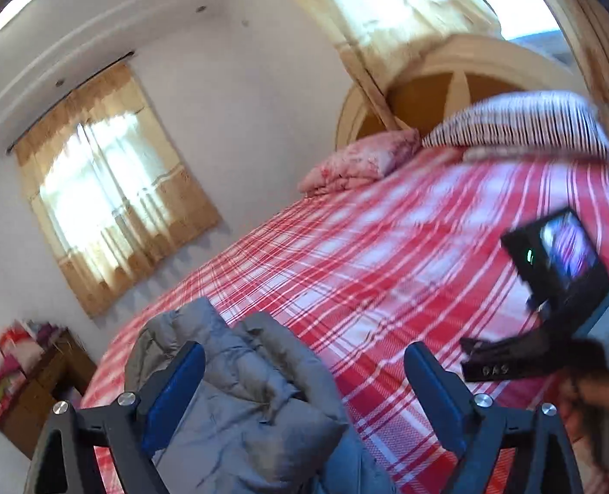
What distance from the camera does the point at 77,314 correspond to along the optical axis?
1656 mm

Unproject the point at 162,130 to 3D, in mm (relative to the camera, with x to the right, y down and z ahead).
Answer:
(-1194, -1015, 1882)

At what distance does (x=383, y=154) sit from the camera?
1.054 meters

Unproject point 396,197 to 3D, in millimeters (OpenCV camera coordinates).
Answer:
(260, -145, 723)

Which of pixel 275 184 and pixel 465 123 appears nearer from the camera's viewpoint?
pixel 465 123

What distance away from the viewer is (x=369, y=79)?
1201 millimetres

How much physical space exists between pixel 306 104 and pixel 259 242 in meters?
1.393

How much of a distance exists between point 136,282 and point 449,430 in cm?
233.1

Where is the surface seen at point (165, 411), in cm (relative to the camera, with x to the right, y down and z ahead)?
(-4.6, 5.3, 6.6)

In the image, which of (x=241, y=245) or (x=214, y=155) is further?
(x=214, y=155)

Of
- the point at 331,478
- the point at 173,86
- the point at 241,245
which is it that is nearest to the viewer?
the point at 331,478

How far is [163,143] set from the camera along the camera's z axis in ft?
6.255

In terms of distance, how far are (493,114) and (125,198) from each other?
7.717 ft

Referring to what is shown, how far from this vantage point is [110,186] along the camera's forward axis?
5.684ft

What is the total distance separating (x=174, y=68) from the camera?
1841 millimetres

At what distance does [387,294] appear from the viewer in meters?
0.372

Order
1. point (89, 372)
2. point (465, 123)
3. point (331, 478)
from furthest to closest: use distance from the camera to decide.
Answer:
1. point (89, 372)
2. point (465, 123)
3. point (331, 478)

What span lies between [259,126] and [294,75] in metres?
0.612

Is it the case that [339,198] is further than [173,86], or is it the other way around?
[173,86]

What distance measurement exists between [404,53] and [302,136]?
4.543 feet

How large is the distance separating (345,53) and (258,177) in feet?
4.496

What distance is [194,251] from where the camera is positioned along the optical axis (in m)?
2.137

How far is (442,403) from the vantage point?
6.9 cm
